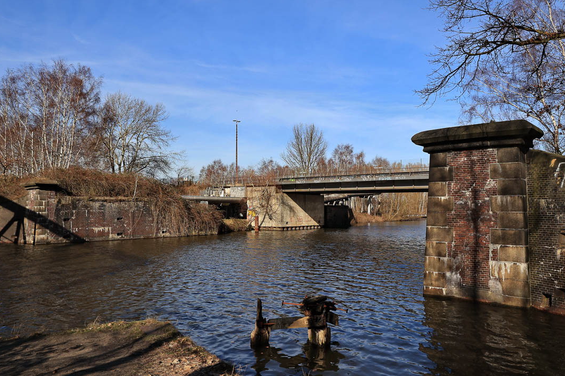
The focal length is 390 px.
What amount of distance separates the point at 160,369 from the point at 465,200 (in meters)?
9.45

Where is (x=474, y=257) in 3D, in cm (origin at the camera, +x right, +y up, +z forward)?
(561, -203, 1132)

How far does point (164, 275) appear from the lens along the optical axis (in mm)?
17687

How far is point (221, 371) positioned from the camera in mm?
6591

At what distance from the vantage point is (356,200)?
74.4m

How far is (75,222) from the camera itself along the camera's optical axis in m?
29.7

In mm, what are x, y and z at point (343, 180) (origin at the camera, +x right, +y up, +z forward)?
(6752, 809, 42871)

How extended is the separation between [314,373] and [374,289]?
326 inches

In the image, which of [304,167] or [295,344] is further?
[304,167]

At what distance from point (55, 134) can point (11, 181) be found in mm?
8120

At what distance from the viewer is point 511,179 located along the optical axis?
1085 cm

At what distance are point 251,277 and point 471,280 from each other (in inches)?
367

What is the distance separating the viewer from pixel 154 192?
35.4 meters

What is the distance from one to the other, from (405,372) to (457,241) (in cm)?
545

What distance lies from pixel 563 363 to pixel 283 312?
6768mm

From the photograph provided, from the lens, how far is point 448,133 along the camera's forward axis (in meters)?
11.9

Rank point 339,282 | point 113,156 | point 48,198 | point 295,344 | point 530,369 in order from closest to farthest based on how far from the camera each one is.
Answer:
point 530,369 < point 295,344 < point 339,282 < point 48,198 < point 113,156

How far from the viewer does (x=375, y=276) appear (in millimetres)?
17821

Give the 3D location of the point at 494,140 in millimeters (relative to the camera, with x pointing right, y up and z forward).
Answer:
(6129, 1377, 11159)

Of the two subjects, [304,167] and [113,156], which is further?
[304,167]

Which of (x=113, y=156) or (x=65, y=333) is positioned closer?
(x=65, y=333)

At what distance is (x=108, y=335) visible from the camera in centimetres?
819

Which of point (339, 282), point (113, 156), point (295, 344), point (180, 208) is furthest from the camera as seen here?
point (113, 156)
